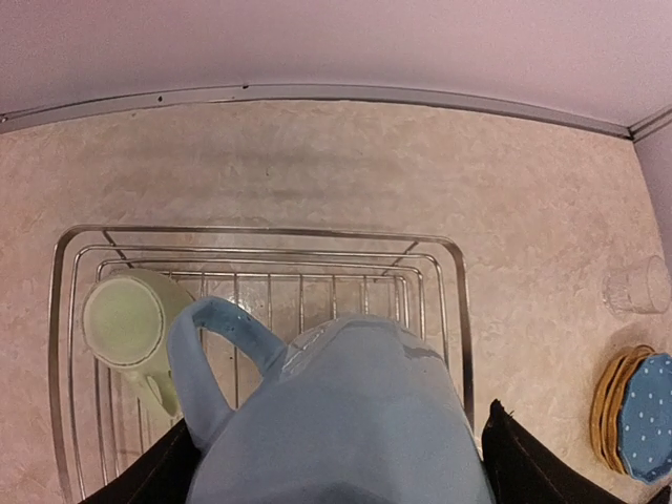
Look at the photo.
From the lens, the point at <431, 186> is about 16 in away.
Between the point at <400, 217> and the point at <590, 176>, the one that comes first in depth is the point at <400, 217>.
The distance from the camera to the point at <247, 56> is 14 in.
The point at <649, 133> is at a depth of 22 in.
The distance from the camera to the point at <502, 45> is 15 in.
The estimated distance from the point at <400, 217> to the point at <418, 62> is 8 in.
